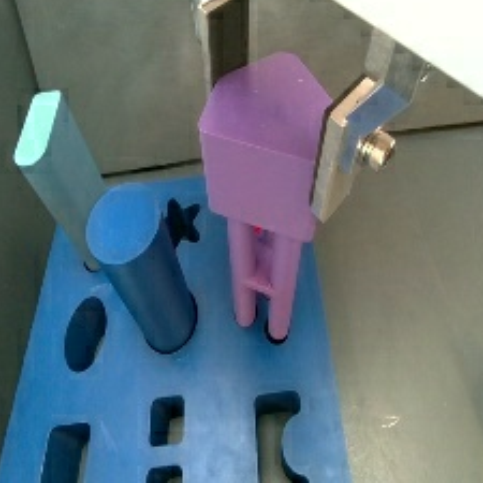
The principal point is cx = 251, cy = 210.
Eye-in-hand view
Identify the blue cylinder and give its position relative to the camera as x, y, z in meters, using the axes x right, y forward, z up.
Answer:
(-0.065, 0.178, -0.009)
